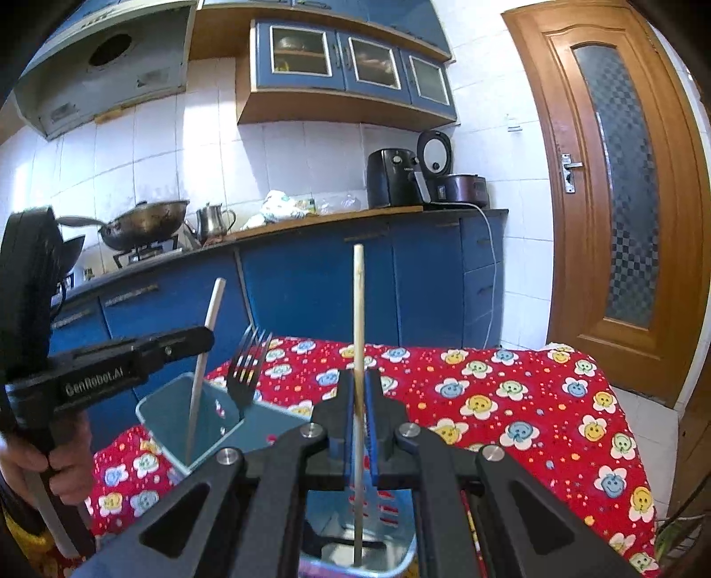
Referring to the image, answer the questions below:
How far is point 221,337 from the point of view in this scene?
0.622m

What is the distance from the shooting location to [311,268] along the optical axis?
71.6cm

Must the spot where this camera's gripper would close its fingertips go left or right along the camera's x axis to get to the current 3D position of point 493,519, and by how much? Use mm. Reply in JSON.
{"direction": "right", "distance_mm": 32}

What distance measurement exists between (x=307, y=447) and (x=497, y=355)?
1.133 ft

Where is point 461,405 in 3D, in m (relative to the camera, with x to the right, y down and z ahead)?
(0.114, 0.104, 0.267)

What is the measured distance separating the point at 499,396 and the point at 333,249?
58.8cm

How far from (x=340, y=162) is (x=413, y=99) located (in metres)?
0.490

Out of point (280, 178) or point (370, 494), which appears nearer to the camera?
point (370, 494)

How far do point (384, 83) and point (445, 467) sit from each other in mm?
1346

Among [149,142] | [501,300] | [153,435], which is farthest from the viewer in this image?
[501,300]

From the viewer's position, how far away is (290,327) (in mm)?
721

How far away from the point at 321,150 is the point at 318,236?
72.3 centimetres

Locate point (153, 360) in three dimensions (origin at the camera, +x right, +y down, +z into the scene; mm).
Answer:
(-112, 29, 119)

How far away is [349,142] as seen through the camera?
3.966 ft

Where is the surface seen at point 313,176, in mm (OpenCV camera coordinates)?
(-202, -619, 1161)

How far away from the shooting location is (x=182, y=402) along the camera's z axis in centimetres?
17.6

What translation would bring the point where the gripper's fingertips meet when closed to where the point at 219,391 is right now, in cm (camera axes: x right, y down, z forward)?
(-9.7, 2.2, 4.0)

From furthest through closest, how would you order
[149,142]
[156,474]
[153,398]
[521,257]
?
[521,257] → [149,142] → [156,474] → [153,398]

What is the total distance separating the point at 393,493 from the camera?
0.132 meters

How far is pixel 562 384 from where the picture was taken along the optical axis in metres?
0.252

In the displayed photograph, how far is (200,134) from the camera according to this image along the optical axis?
0.839 m

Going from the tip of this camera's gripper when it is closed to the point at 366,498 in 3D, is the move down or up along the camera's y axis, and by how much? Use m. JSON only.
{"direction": "down", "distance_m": 0.083}

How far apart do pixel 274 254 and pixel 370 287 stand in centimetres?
31.8

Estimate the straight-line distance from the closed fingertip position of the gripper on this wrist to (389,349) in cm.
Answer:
28.7

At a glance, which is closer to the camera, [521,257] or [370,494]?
[370,494]

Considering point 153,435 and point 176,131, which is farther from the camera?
point 176,131

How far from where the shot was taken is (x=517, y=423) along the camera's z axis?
0.722 feet
